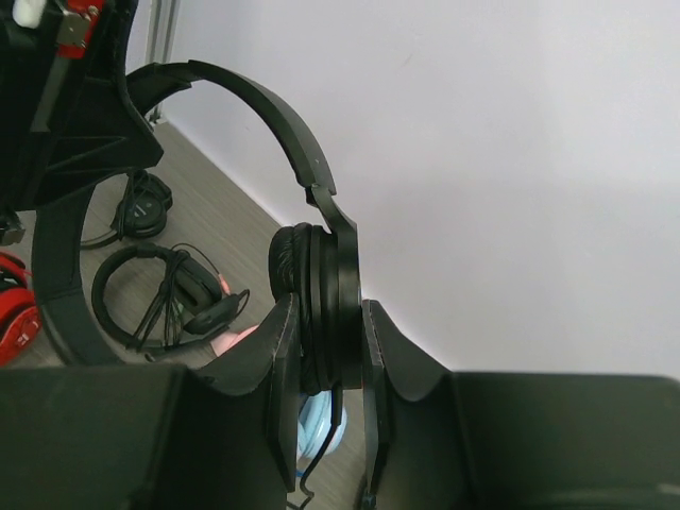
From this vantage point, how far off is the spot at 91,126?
0.164 m
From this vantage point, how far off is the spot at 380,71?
0.569 m
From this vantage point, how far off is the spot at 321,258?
0.146 m
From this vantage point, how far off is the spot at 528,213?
0.562 m
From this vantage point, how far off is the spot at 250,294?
0.683 m
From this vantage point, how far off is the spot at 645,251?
0.511 m
